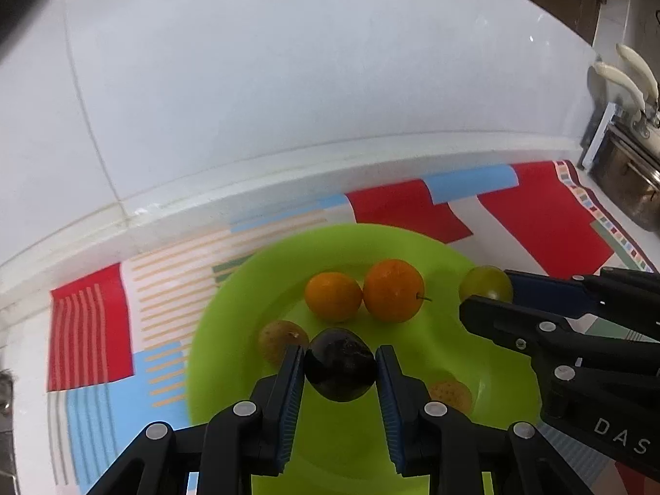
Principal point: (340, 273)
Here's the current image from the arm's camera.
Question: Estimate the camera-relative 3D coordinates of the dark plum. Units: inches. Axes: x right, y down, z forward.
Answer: 0.0, 1.3, 4.0

